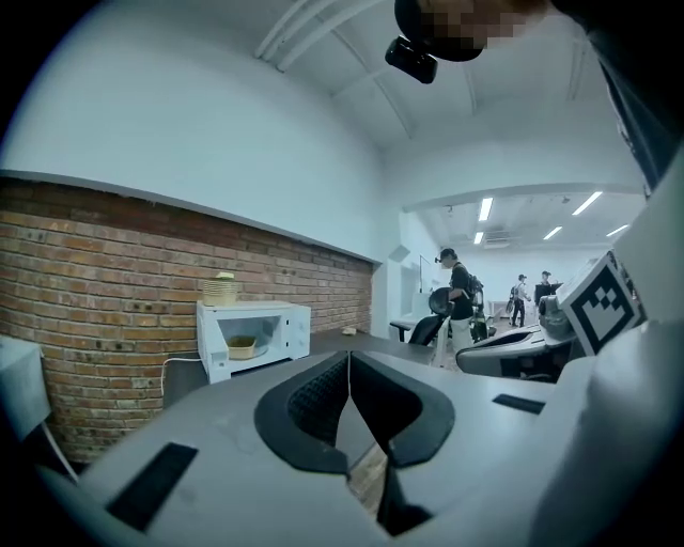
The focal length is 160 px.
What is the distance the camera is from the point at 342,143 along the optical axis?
51.51 inches

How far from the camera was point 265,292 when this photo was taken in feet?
2.91

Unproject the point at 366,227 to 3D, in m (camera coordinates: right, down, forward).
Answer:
(0.215, -0.447, 1.546)

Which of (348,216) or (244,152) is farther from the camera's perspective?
(348,216)

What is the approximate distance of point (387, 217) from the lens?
5.990ft

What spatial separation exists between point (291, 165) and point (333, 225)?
514mm

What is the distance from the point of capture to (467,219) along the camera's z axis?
11.501 ft

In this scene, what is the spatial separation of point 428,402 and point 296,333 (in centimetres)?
71.8

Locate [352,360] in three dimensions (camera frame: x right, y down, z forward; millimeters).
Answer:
(5, 60, 100)

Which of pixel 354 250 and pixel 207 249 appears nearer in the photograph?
pixel 207 249

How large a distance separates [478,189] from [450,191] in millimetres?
293

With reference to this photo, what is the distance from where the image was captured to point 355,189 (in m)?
1.43

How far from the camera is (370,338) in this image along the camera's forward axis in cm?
108.0

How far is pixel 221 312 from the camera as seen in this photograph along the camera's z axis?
0.46 metres

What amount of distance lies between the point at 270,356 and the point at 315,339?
42.4 cm

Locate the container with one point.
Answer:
(244, 345)

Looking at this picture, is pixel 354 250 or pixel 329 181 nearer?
pixel 329 181

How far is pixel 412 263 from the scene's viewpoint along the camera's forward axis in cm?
256.4
